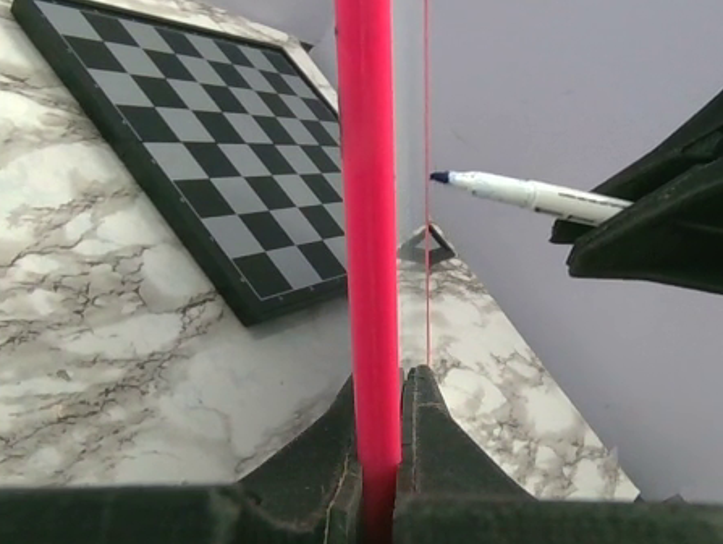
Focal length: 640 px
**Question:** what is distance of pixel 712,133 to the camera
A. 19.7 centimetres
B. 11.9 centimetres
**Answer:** A

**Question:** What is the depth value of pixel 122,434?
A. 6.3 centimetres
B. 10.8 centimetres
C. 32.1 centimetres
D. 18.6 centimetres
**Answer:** C

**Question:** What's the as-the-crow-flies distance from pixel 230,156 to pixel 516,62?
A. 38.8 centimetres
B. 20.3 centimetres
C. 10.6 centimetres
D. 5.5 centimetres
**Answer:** A

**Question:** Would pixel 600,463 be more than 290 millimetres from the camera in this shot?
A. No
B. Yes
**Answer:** B

